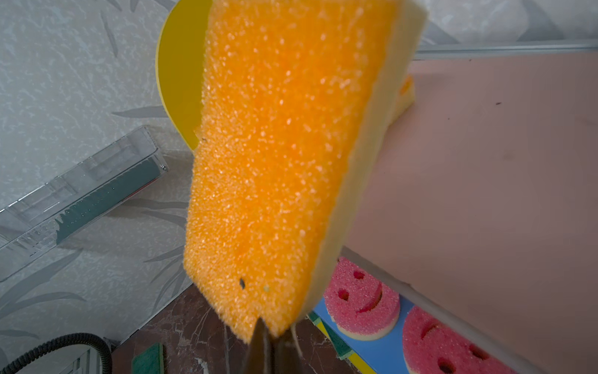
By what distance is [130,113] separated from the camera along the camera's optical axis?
51.6 centimetres

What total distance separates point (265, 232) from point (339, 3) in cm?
6.4

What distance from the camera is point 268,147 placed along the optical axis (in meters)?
0.080

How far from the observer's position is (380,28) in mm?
58

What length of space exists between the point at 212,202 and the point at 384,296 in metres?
0.307

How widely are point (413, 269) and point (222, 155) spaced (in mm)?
99

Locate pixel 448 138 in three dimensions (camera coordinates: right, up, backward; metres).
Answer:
(0.095, 0.030, -0.175)

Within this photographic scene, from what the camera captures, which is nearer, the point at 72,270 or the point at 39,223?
the point at 39,223

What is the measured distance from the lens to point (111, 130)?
50.3cm

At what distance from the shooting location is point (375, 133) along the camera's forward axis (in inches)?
2.71

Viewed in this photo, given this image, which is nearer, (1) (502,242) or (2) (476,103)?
(1) (502,242)

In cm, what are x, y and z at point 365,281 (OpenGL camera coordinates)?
(8.9, -12.3, -36.4)

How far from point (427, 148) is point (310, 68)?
13.3 centimetres

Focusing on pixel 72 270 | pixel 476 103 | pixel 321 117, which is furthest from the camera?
pixel 72 270

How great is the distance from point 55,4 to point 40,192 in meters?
0.340

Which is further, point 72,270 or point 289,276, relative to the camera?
point 72,270

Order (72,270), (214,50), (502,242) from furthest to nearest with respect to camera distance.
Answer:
(72,270), (502,242), (214,50)

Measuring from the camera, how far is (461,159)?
160 mm

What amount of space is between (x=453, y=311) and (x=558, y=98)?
0.145 metres

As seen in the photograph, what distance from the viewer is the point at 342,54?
0.204 feet

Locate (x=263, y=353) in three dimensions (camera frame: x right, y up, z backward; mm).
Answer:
(-11, -45, -73)

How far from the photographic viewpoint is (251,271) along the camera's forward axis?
0.091 m

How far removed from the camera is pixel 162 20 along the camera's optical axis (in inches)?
19.42
